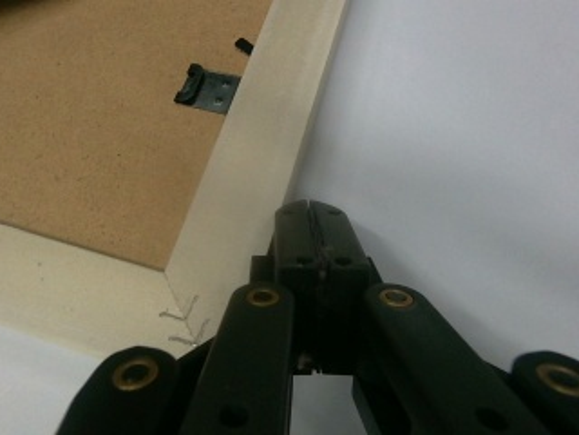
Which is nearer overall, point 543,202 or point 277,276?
point 277,276

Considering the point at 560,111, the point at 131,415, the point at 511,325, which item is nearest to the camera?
the point at 131,415

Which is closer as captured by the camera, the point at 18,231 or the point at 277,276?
the point at 277,276

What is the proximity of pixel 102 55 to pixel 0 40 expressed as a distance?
48 millimetres

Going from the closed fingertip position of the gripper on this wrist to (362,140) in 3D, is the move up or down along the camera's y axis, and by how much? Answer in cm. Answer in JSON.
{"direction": "up", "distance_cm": 3.2}

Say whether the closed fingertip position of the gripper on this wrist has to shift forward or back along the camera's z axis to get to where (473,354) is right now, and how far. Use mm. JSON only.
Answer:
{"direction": "back", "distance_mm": 53}

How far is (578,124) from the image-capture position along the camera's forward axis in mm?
134

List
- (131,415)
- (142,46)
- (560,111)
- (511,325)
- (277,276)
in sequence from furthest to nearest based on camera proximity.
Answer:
1. (142,46)
2. (560,111)
3. (511,325)
4. (277,276)
5. (131,415)

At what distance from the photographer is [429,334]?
2.52 inches

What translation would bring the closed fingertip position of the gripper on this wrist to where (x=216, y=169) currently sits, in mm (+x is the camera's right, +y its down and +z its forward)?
(-27, -22, 17)

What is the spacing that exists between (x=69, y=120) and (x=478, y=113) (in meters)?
0.15

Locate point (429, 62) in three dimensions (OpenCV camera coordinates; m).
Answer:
(0.050, -0.055, 0.143)

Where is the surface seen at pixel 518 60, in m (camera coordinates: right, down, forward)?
(0.081, -0.056, 0.143)

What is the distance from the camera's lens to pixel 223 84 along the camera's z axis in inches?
5.77

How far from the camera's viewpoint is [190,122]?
14.2 cm

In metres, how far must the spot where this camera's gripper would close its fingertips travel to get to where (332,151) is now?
0.04

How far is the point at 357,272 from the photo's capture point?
78 mm

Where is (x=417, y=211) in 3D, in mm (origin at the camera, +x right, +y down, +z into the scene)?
(39, -2, 122)

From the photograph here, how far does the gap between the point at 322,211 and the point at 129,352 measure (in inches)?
2.44

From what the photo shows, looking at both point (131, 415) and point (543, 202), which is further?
point (543, 202)

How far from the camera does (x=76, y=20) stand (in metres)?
0.16

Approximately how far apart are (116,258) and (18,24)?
0.13 meters

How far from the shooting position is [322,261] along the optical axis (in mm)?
81

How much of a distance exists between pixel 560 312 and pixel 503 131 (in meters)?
0.06

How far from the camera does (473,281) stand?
11.4cm

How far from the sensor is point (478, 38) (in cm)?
14.7

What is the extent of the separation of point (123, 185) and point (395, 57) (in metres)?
0.11
